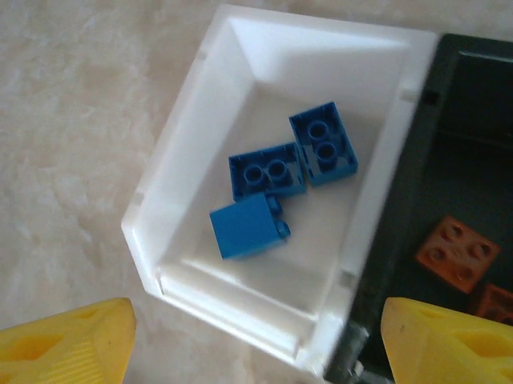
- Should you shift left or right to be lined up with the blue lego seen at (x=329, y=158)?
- right
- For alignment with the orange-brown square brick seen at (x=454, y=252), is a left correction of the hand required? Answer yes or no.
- no
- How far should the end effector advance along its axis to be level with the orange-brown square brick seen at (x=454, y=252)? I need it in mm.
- 74 millimeters
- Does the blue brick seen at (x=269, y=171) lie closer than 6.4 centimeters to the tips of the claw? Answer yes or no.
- no
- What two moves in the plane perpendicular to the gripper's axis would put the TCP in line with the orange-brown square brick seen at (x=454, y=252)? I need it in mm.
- 110 millimeters to the right, then 32 millimeters down
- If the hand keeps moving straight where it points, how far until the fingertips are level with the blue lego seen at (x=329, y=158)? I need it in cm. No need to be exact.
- 13 centimeters
